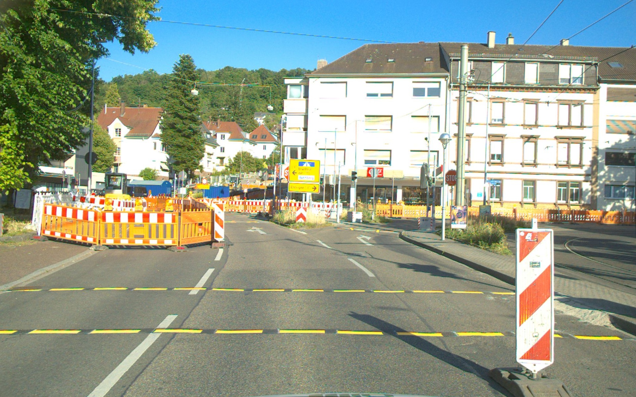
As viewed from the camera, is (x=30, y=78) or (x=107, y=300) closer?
(x=107, y=300)

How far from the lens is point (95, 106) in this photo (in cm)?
2758

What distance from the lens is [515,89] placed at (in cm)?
4773

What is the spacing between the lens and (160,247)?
15.5 metres

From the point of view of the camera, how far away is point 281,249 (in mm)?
15988

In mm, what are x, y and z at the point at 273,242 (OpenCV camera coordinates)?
(-1711, 1534, 18361)

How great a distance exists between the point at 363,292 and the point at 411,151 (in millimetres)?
40761

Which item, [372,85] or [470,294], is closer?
[470,294]

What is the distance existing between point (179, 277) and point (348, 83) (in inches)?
1625

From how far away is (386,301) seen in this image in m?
7.93

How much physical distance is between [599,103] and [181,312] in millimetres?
49281

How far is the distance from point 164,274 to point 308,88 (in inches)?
1621

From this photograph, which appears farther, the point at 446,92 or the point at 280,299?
the point at 446,92

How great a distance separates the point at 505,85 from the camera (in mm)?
47316

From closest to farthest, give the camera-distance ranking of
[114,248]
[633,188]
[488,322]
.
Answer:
1. [488,322]
2. [114,248]
3. [633,188]

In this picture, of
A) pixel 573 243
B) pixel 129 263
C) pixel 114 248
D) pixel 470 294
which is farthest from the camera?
pixel 573 243

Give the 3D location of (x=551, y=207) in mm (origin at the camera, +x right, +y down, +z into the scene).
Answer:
(20262, 1048, 47576)

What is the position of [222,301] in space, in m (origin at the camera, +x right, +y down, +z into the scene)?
(-1.48, 1.48, 7.84)

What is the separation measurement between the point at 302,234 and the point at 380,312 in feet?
47.2

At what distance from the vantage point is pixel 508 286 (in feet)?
31.7

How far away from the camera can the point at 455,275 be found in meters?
10.9

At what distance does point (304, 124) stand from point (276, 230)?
27.8 m

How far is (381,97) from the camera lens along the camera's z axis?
161 ft
